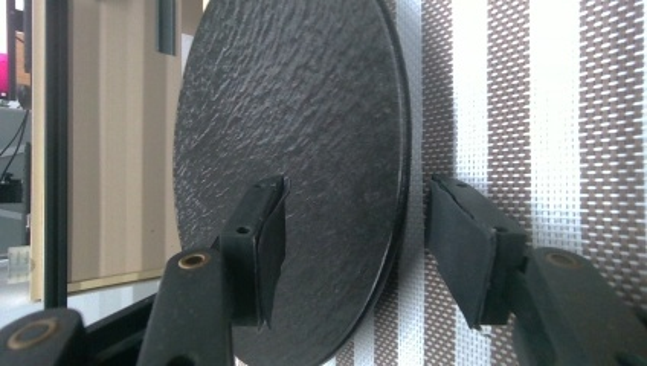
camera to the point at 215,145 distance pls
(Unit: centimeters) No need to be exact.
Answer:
22
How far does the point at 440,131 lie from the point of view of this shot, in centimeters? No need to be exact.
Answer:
11
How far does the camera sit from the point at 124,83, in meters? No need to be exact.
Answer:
1.10
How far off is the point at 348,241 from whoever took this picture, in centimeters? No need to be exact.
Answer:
13
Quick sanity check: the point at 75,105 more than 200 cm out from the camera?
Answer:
nope
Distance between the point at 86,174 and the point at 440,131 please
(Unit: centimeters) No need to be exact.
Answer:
120
